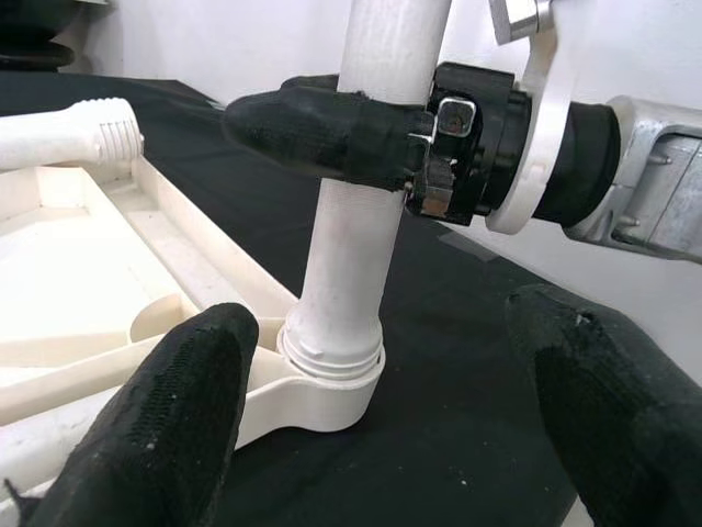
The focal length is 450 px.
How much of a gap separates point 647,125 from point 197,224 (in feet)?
0.969

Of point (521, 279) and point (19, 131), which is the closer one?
point (19, 131)

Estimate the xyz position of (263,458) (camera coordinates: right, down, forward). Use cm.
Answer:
(-4.5, 9.7, 22.0)

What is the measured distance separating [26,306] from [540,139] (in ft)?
0.939

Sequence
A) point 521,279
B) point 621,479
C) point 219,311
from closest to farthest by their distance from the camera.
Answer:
point 621,479 → point 219,311 → point 521,279

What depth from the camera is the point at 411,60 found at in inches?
5.99

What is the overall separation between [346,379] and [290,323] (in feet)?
0.136

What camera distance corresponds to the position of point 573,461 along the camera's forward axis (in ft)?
0.244

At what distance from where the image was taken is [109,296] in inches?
11.08

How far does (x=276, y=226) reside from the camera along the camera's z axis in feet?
1.357

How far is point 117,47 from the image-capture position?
87.4 cm

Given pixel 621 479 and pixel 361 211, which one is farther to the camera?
pixel 361 211

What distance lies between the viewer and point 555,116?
0.140 meters

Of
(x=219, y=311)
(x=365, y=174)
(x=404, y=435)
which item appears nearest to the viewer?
(x=219, y=311)

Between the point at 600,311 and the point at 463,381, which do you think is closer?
the point at 600,311

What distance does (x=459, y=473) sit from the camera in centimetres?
23.6

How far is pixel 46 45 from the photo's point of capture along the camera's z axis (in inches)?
35.04

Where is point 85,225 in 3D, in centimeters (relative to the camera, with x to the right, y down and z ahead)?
(-21.2, -2.9, 34.5)

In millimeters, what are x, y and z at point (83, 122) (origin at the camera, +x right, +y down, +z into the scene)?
(-210, -108, 342)

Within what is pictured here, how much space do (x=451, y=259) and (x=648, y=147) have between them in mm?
309

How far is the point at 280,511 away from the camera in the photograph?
0.200m

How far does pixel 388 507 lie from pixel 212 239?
0.216 meters
